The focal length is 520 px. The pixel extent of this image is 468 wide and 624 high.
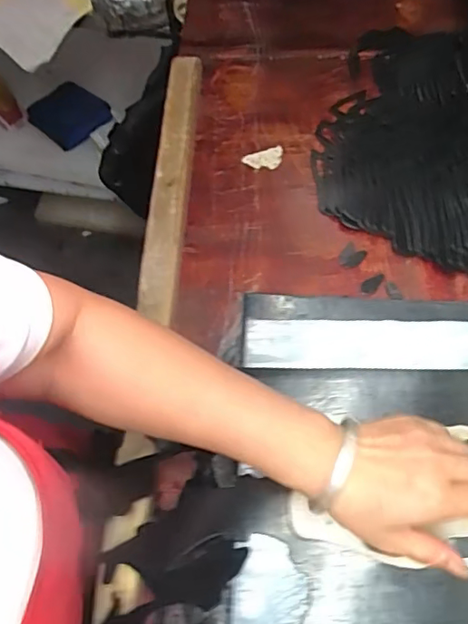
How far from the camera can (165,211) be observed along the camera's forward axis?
0.552 m

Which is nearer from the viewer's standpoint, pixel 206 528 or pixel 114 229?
pixel 206 528

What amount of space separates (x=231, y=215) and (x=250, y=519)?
0.311 metres

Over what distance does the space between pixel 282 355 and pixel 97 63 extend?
3.780 ft

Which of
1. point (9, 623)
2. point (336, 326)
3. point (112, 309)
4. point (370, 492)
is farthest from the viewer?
point (336, 326)

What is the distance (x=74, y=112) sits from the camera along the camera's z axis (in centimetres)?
133.6

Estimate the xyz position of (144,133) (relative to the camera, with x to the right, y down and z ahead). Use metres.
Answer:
(-0.143, -0.299, 0.921)

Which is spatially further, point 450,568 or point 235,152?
point 235,152

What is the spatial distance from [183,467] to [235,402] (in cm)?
16.1

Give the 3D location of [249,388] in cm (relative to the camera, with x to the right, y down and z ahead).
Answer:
(1.2, 5.2, 35.1)

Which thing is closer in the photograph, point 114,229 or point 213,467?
point 213,467

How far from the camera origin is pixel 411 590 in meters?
0.363

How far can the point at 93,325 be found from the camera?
0.354m

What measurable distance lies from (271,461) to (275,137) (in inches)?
15.43

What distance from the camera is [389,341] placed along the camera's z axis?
0.439m

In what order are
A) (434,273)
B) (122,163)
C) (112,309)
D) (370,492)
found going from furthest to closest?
1. (122,163)
2. (434,273)
3. (112,309)
4. (370,492)

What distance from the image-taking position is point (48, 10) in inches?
37.40

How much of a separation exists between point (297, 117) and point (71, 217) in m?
1.023

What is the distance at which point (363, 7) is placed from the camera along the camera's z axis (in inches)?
25.86

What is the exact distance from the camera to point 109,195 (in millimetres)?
1366

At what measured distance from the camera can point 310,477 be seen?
328mm

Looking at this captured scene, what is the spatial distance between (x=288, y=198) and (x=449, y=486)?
0.355 meters

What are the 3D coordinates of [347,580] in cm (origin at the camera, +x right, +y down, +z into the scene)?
(8.5, 19.7, 37.1)
